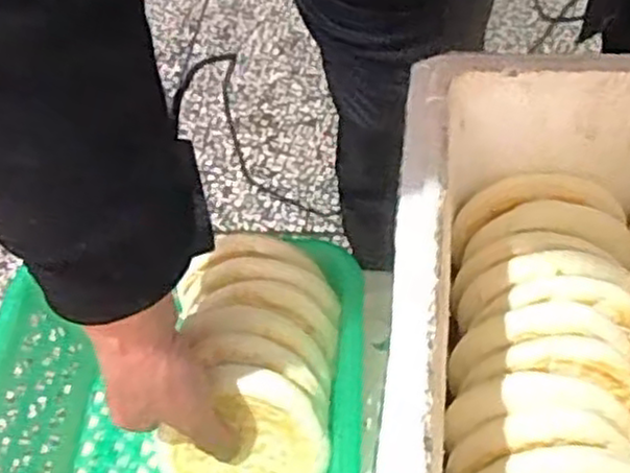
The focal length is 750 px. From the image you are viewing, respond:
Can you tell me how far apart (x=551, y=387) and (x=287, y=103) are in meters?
0.99

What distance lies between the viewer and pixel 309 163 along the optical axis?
1.26 meters

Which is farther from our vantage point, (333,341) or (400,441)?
(333,341)

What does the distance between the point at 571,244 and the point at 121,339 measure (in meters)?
0.29

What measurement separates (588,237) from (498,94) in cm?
11.9

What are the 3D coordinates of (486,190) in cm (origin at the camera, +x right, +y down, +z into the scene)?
(12.2, -3.2, 52.0)

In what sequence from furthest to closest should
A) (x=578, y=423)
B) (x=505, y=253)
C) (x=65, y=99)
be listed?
(x=505, y=253) → (x=578, y=423) → (x=65, y=99)

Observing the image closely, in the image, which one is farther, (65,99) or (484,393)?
(484,393)

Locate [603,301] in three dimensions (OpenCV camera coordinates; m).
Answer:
(0.181, 0.041, 0.457)

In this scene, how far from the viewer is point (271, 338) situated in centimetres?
51.6

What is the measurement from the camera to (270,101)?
1361 mm

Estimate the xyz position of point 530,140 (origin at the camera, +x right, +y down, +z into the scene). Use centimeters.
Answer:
(14.5, -6.4, 49.4)

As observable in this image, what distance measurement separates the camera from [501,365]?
0.44 meters

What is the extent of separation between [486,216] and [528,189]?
34 millimetres

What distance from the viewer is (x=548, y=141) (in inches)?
19.35

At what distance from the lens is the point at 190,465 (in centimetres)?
52.1

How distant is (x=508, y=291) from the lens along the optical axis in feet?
1.56

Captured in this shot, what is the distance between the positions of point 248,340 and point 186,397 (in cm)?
7.3

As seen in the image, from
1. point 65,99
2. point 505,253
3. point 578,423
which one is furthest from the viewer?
point 505,253

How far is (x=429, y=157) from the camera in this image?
0.42m

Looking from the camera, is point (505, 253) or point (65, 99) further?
point (505, 253)

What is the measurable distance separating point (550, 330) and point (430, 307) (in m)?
0.13

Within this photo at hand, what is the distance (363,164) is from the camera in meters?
0.67
